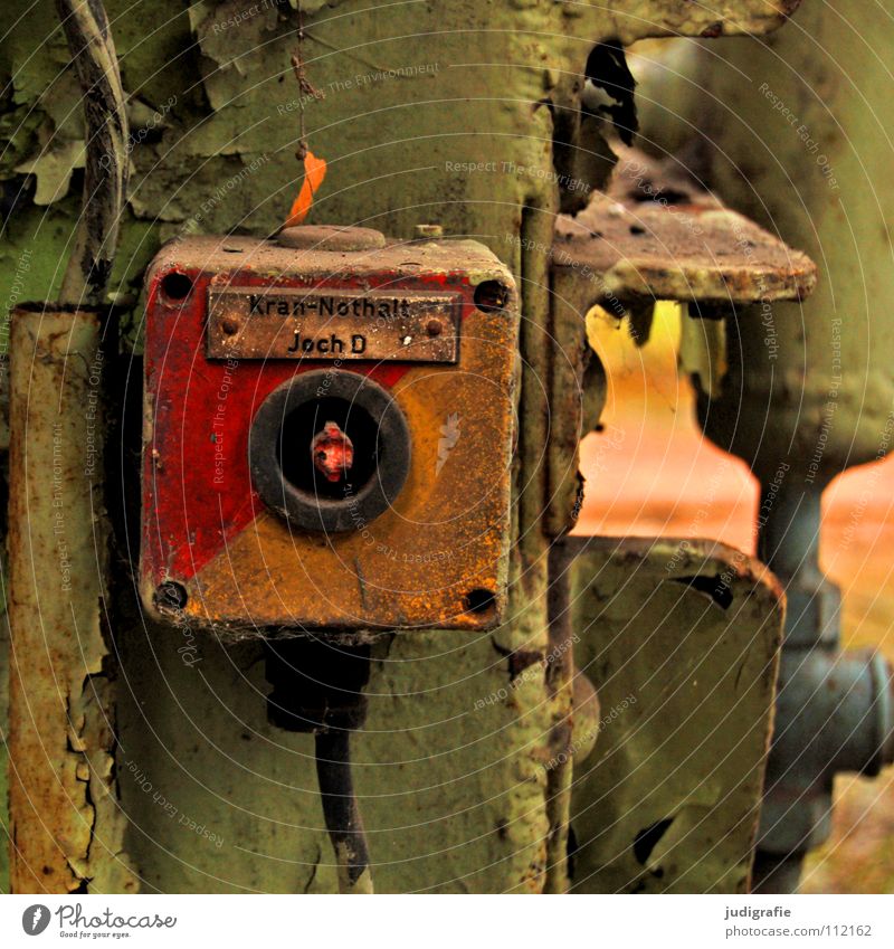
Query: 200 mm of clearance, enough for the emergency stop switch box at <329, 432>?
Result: Yes
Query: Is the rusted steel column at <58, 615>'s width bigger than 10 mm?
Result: Yes
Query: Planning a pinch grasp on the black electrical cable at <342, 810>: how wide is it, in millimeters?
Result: 11 mm
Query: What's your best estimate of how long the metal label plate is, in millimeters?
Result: 68 mm
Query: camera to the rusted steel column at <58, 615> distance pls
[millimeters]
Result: 598 mm
